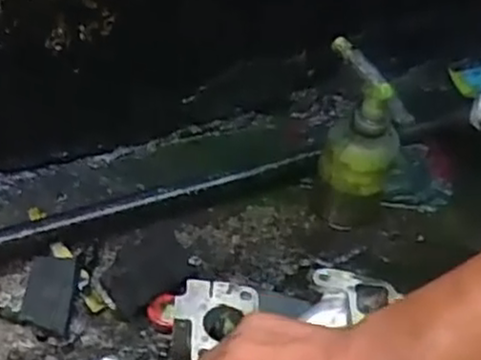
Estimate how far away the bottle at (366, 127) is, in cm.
67.0
